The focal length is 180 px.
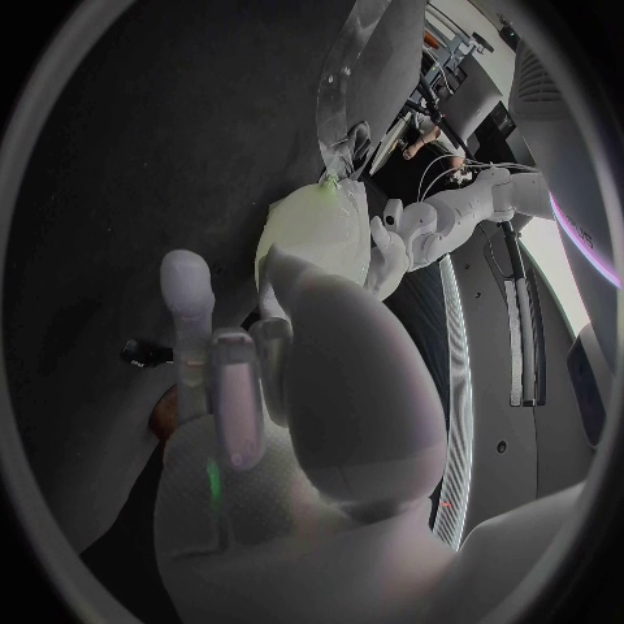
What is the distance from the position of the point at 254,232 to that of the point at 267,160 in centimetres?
8.0

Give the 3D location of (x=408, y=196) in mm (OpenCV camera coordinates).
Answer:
(1372, -1238, 1934)

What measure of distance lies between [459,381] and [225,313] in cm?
184.9

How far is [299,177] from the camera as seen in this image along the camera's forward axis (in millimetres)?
216

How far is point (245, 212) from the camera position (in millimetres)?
161

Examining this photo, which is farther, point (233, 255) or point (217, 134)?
point (233, 255)

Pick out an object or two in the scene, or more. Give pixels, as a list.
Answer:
- balloon [306, 241]

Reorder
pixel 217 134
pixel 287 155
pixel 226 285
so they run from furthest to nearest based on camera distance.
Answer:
pixel 226 285
pixel 287 155
pixel 217 134

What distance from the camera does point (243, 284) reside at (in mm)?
272

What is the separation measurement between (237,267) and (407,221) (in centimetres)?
31.7

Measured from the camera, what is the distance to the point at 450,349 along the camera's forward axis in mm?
1423

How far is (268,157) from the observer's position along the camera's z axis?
0.136 m

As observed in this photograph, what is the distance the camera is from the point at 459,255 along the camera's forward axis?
185.3 centimetres

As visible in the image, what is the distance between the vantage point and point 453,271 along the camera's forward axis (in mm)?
1853

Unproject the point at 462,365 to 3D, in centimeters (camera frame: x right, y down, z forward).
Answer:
(146.1, 41.1, 123.6)

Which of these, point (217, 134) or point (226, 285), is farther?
point (226, 285)

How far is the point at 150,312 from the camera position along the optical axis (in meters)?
0.108

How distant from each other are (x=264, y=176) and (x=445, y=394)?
174.9 cm
